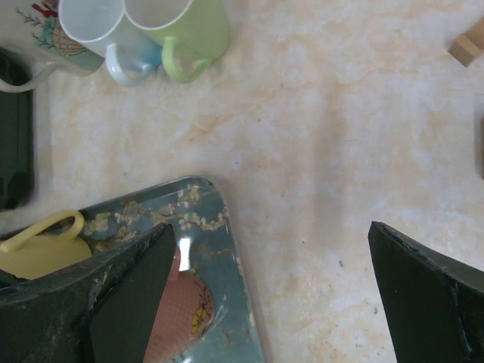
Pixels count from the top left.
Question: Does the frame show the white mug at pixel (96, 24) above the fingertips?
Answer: Yes.

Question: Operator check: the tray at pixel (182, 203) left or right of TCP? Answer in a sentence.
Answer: To bring the tool in line with the tray at pixel (182, 203), nudge it left.

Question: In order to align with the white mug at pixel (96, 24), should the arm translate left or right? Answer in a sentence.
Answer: In the photo, the white mug at pixel (96, 24) is found to the left of the gripper.

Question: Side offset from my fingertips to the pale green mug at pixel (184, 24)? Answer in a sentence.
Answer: The left-right offset of the pale green mug at pixel (184, 24) with respect to the end effector is 84 mm left.

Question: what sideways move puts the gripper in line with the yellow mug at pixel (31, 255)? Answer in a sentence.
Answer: Compared with the fingertips, the yellow mug at pixel (31, 255) sits off to the side by 258 mm left.

